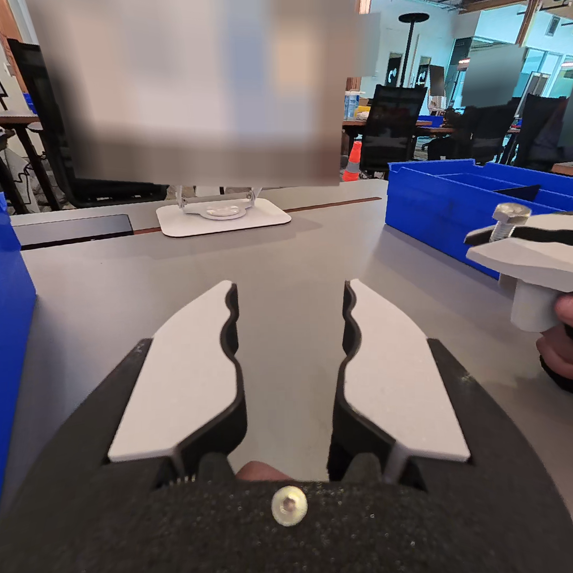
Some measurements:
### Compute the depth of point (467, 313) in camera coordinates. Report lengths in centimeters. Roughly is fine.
around 31 cm

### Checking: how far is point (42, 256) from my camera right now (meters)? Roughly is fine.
around 0.40 m

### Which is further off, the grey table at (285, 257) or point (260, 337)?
the grey table at (285, 257)

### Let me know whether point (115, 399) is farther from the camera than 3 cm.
yes

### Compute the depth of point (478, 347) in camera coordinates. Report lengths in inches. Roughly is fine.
around 10 in

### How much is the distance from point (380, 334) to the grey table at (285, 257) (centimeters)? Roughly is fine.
around 33 cm

